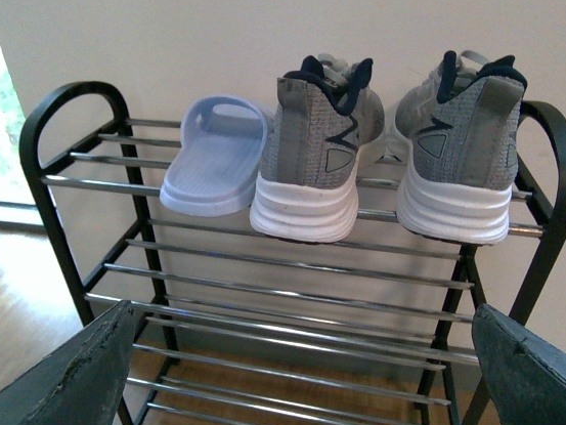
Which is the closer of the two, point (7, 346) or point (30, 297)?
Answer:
point (7, 346)
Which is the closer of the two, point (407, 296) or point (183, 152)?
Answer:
point (183, 152)
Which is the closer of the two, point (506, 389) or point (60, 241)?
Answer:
point (506, 389)
